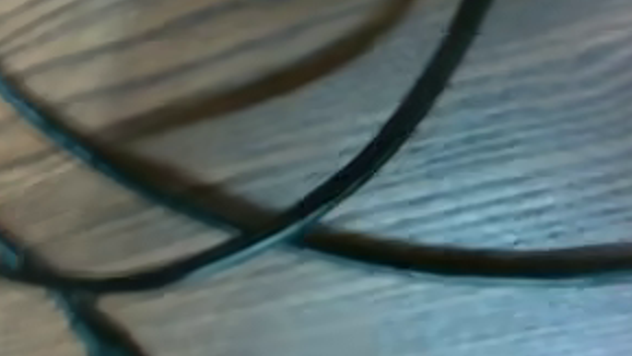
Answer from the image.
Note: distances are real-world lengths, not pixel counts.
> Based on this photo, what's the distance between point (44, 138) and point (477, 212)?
approximately 100 millimeters
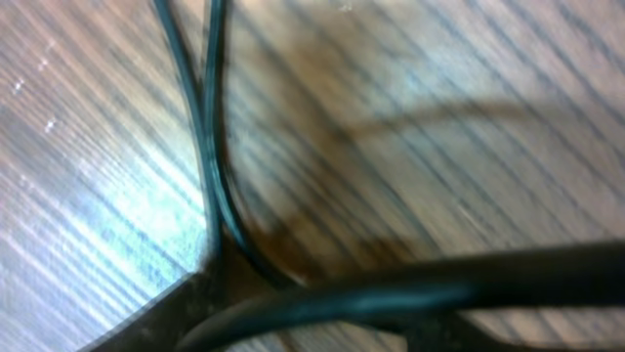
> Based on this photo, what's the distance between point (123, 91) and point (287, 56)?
approximately 46 millimeters
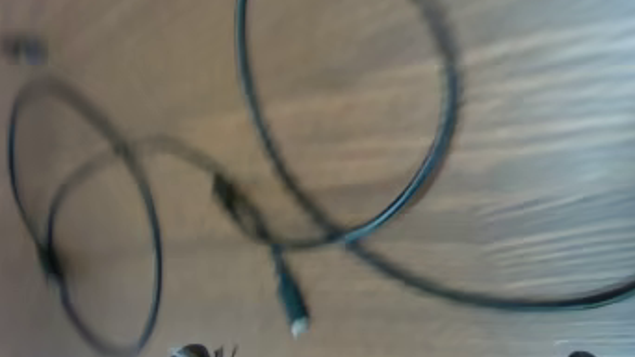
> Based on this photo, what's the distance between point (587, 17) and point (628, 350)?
approximately 147 millimeters
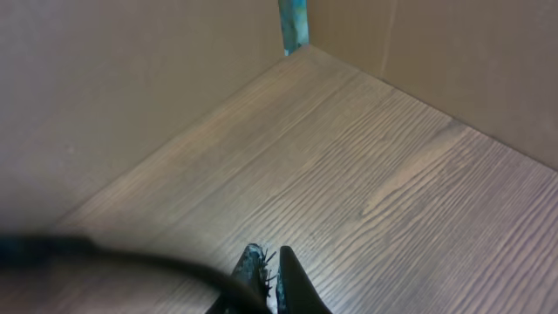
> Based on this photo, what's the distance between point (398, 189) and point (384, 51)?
approximately 274 millimeters
